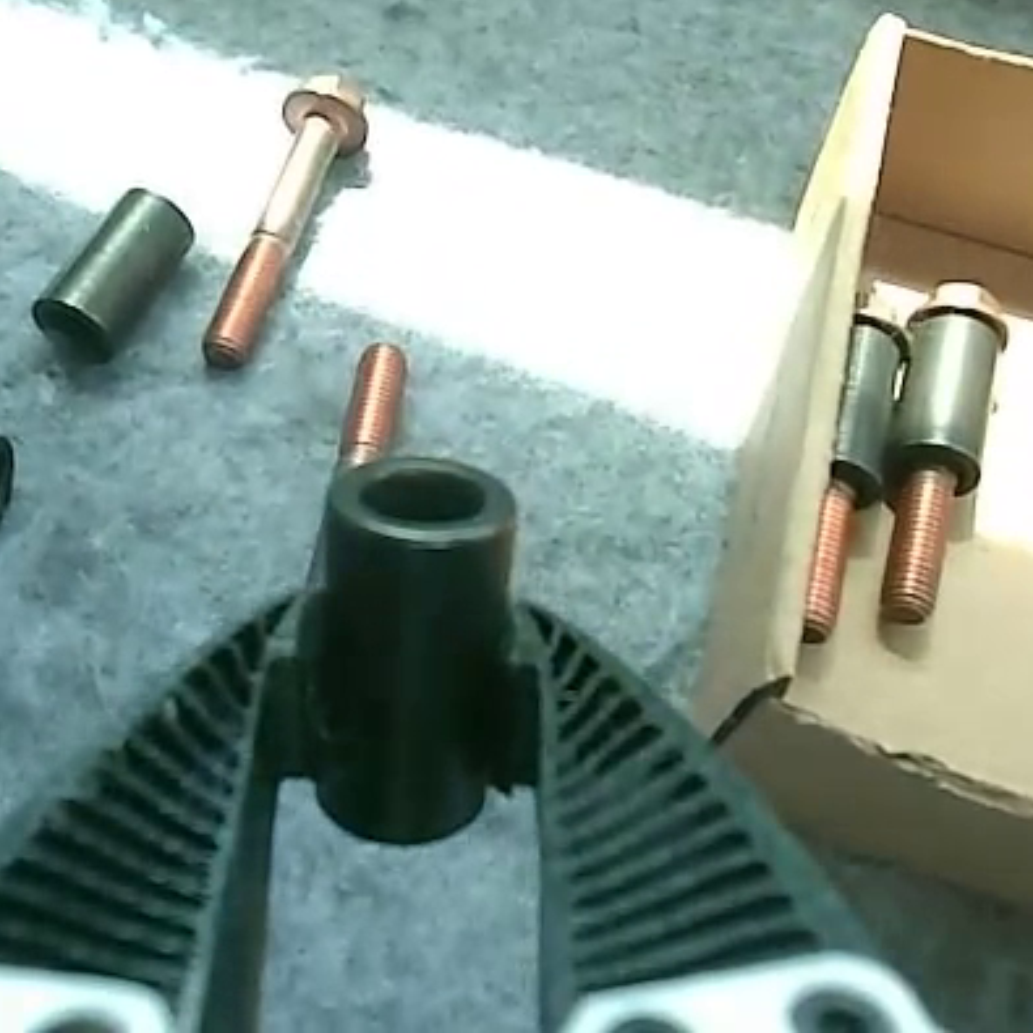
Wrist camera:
**Question:** What's the grasp width for the black sleeve?
**Answer:** 22 millimetres

**Question:** What's the physical length of the black sleeve?
**Answer:** 38 millimetres

**Question:** Estimate depth: the black sleeve.
**Answer:** 111 millimetres

